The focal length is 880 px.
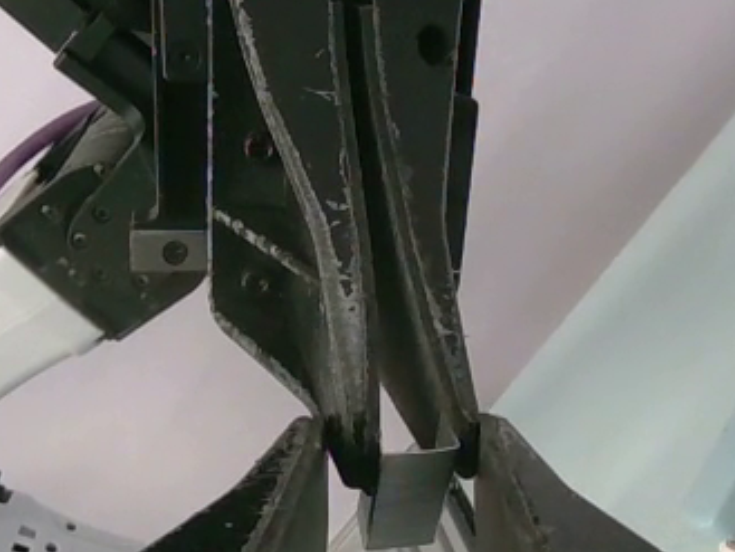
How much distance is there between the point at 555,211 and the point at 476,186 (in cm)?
7.5

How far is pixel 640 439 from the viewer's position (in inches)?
23.10

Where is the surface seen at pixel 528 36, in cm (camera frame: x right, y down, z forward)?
(12.9, -19.1, 70.9)

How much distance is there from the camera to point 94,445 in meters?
0.74

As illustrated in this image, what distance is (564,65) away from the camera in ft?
2.37

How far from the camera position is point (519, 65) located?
0.71 metres

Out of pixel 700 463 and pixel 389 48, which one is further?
pixel 700 463

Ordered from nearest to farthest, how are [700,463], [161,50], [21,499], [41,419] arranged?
[161,50] → [21,499] → [700,463] → [41,419]

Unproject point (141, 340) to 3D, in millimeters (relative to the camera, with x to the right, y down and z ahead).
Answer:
(-183, 53, 719)

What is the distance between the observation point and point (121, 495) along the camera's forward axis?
760 mm

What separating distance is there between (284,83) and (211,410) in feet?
2.08

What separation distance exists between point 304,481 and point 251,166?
0.266ft

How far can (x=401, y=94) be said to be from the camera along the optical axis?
15.3 centimetres

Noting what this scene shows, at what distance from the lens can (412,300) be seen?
148 millimetres

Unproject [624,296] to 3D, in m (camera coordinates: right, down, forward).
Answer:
(0.208, 0.016, 0.699)

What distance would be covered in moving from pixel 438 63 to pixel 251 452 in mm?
656

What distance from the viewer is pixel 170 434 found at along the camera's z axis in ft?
2.46

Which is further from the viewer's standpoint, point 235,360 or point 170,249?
point 235,360

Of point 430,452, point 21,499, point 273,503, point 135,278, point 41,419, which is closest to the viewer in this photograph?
point 273,503

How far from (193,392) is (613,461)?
1.156 feet

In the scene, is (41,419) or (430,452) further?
(41,419)

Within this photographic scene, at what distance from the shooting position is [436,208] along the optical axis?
152mm

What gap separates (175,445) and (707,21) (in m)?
0.58
